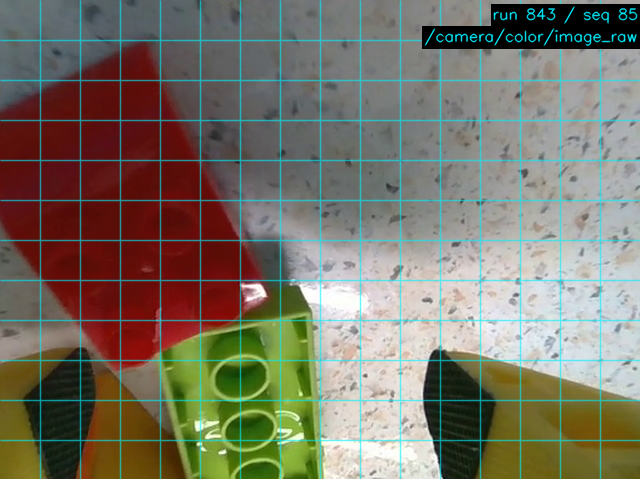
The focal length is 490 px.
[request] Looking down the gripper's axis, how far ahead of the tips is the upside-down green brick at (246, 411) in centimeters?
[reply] 0.5 centimeters
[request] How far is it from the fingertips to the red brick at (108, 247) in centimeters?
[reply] 3.9 centimeters
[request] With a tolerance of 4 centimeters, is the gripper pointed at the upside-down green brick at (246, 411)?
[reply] Yep
